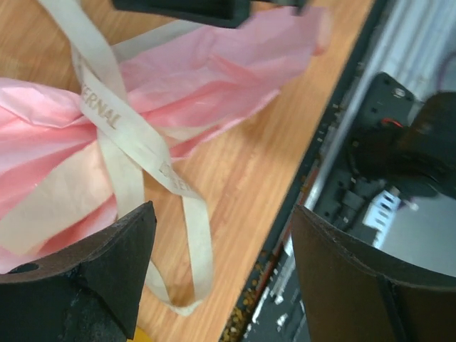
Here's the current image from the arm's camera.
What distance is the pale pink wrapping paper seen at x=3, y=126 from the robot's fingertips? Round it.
Around 18cm
